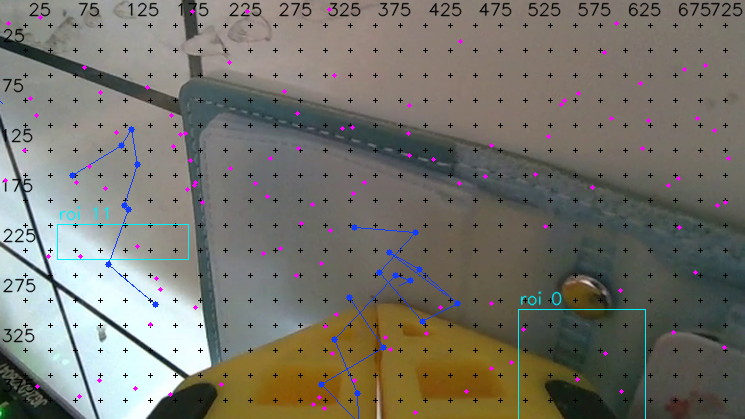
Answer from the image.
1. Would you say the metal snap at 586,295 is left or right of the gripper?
Right
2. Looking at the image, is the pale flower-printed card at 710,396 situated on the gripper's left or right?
Right
